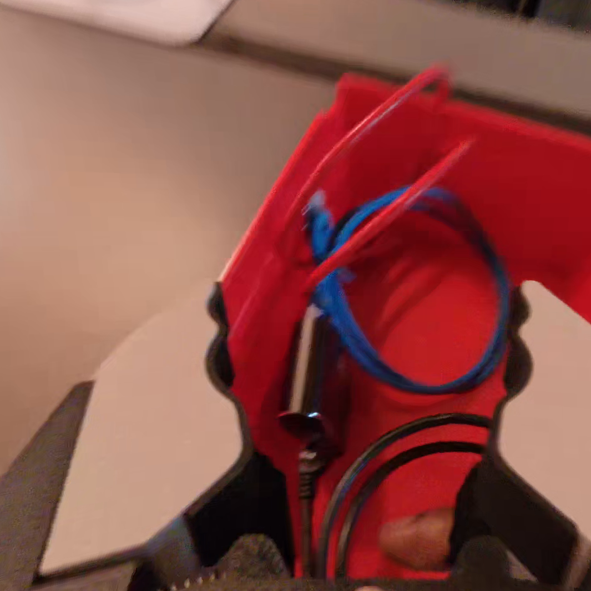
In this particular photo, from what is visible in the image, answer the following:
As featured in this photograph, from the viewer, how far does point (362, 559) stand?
0.234 metres

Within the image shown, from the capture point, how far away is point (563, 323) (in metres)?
0.095

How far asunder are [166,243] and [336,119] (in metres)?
0.158

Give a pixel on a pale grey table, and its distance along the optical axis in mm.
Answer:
(10, 178), 398 mm

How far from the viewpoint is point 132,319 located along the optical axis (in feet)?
1.067

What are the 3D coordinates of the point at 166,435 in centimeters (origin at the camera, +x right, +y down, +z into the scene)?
(-2.1, 2.4, 8.0)

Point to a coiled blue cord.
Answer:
(414,293)

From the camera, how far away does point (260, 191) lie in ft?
1.247

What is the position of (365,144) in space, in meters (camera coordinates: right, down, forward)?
(0.050, -0.102, 0.302)

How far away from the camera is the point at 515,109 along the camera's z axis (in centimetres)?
41.9

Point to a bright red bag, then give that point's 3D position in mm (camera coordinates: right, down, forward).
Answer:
(518, 201), at (155, -65, 289)

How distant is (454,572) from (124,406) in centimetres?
6.2

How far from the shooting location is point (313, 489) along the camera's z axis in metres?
0.216

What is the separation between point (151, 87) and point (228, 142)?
0.104 metres

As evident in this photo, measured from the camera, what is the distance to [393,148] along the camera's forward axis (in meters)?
0.298

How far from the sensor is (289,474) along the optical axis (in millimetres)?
259

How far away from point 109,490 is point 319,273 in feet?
0.518
